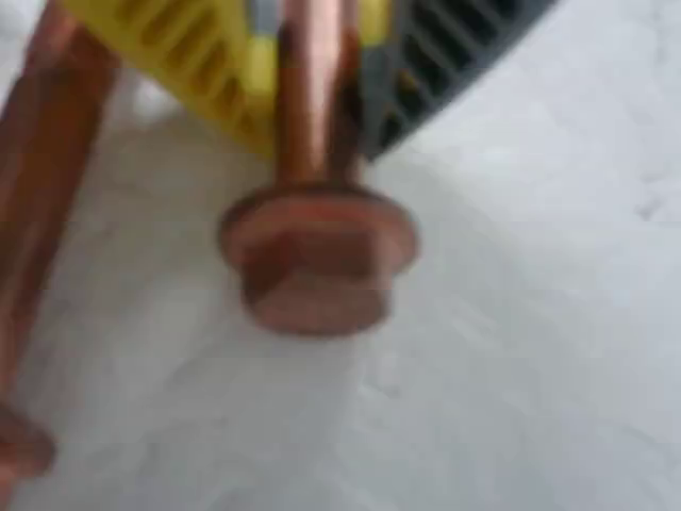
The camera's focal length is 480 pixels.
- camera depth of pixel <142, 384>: 4 inches
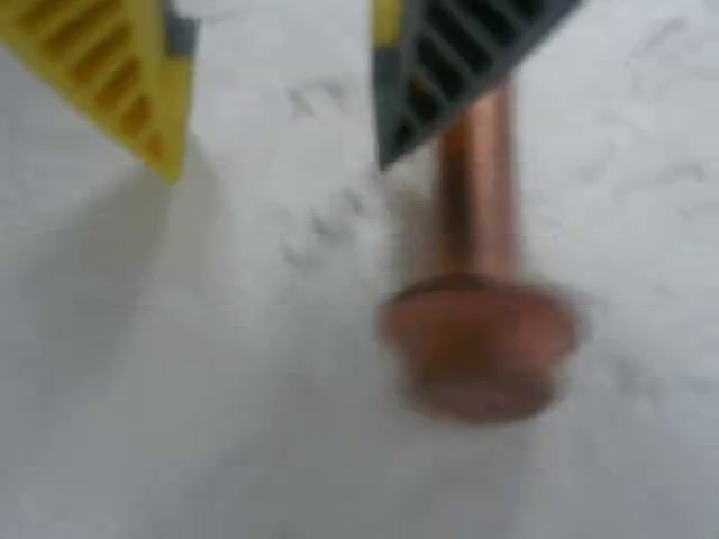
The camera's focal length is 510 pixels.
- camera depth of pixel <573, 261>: 5 inches
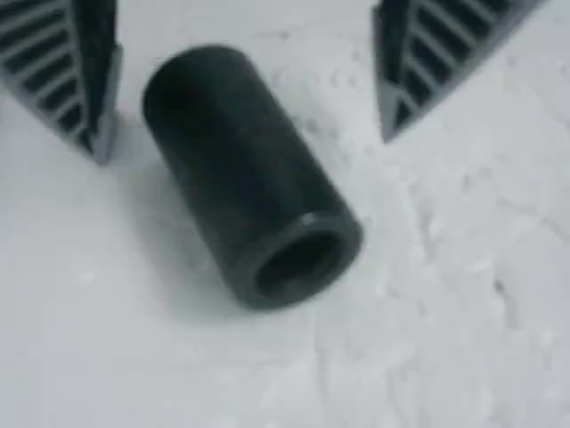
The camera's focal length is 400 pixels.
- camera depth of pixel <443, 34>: 3 inches
